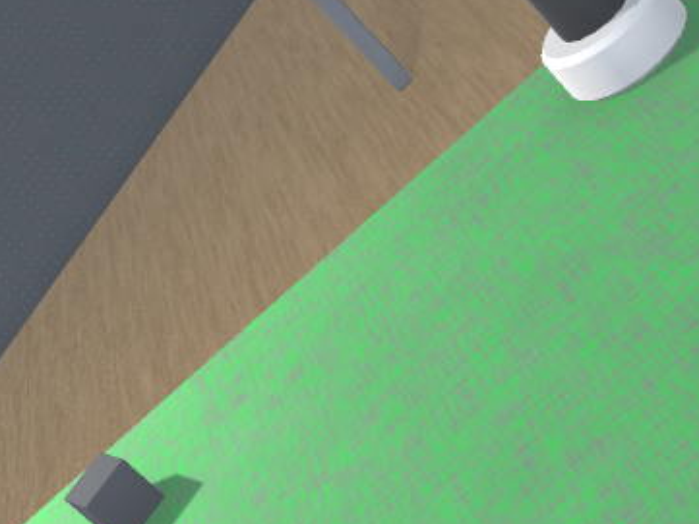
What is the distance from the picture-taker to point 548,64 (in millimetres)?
960

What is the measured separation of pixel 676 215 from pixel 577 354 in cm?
8.8

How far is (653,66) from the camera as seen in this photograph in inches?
36.83

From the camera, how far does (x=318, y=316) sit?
3.331 ft

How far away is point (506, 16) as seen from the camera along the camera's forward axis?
9.405 ft

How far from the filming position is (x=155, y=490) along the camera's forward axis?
0.982 meters

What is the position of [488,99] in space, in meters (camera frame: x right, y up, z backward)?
(0.222, 0.261, -2.674)

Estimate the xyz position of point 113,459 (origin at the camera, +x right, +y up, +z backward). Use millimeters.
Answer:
(-142, -120, -980)

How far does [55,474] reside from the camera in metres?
2.825

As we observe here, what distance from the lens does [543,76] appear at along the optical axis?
3.396 feet

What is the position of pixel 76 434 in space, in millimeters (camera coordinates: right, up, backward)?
(-485, -308, -2888)

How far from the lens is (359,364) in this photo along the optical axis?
3.066 ft

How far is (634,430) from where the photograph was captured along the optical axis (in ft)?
2.370
